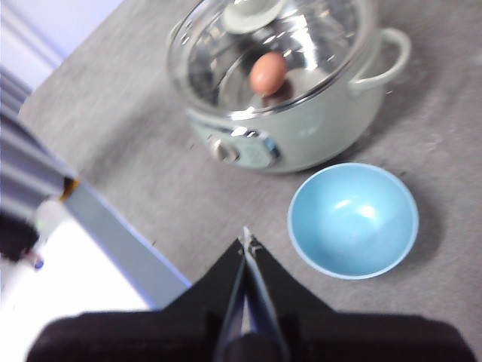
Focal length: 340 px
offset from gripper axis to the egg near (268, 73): right by 1.1 in, up by 1.7 in
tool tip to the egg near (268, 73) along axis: 12.6 in
